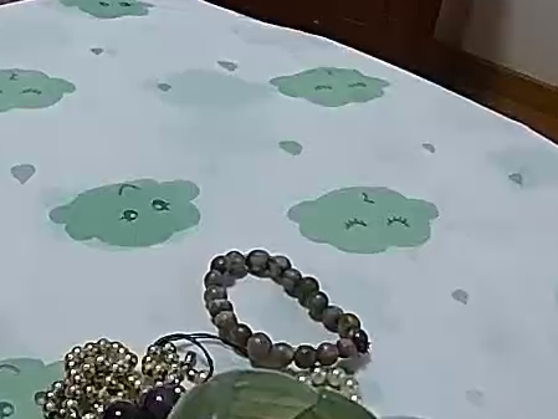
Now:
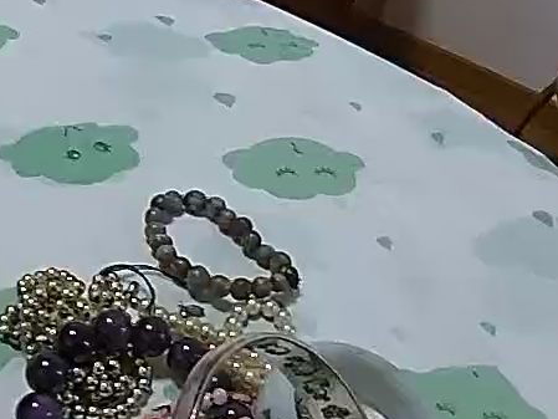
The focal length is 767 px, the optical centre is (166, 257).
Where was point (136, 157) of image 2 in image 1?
[196, 215]
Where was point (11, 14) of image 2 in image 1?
[68, 66]
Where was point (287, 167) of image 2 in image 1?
[357, 218]
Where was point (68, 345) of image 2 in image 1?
out of view
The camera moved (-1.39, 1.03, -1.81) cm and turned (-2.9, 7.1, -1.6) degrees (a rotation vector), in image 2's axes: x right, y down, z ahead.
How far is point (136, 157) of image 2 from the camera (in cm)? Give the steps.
Match in image 1: (196, 215)
Lens distortion: small
Without the rotation = (196, 215) rotated by (2.9, -7.1, 1.6) degrees = (102, 175)
Shift in x = 102 - 136 = -34 px
Pixels from centre = 102 - 166 = -64 px
Depth = (focal length * move right - pixels from centre * move ahead) / shift = (767 * (-1.39) - (-64) * (-1.81)) / (-34) = (-1066.13 - 115.84) / (-34) = -1181.97 / (-34) = 34.8 cm
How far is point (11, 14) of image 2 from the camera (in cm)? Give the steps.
Match in image 1: (68, 66)
Lens distortion: too large to triangulate
Depth: about 42.9 cm
